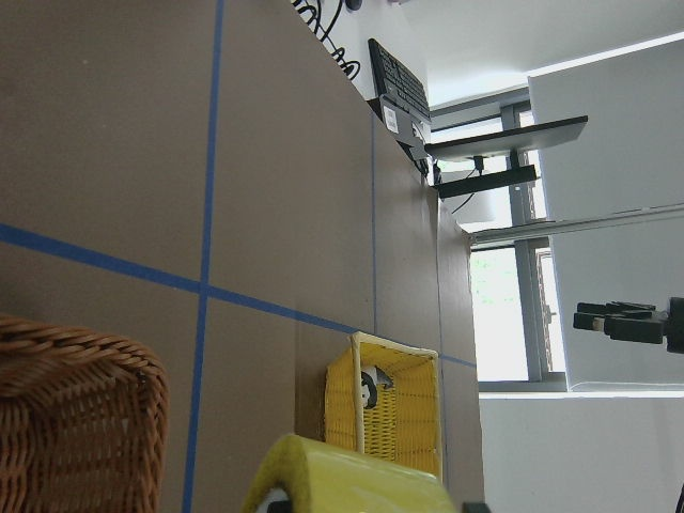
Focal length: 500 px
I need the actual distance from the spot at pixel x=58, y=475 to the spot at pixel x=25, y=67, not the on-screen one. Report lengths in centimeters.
approx. 23.9 centimeters
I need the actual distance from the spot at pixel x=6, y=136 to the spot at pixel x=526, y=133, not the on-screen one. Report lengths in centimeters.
approx. 98.4 centimeters
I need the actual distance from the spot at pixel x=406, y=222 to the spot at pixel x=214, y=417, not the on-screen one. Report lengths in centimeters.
approx. 64.8 centimeters
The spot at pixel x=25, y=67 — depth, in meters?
approx. 0.301 meters
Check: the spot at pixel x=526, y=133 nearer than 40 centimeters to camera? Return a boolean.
false
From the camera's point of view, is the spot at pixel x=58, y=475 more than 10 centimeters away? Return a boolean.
true
